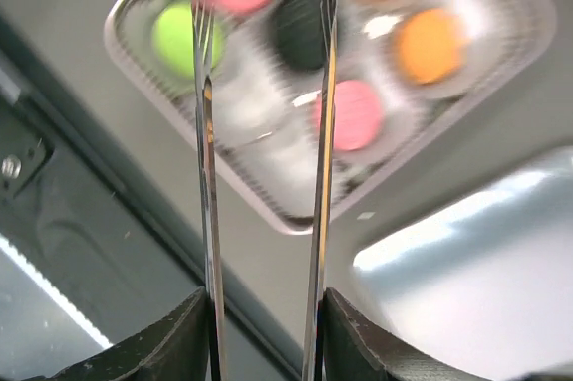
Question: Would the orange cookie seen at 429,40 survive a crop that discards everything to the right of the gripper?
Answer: No.

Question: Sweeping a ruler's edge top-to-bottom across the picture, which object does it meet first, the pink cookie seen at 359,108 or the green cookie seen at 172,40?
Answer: The green cookie.

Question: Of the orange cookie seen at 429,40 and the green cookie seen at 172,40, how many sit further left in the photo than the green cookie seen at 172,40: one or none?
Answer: None.

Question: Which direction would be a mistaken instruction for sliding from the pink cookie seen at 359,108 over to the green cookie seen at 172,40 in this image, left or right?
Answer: Right.

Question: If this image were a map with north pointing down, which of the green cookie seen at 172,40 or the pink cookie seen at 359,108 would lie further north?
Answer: The pink cookie.

